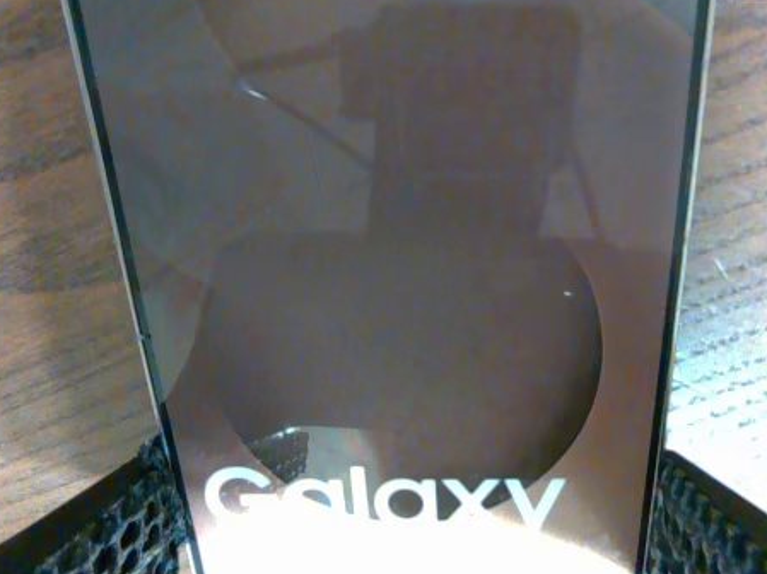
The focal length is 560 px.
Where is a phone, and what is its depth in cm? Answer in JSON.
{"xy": [400, 151], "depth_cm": 7.5}
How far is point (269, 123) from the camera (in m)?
0.075
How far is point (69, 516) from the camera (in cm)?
6.9
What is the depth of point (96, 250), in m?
0.085
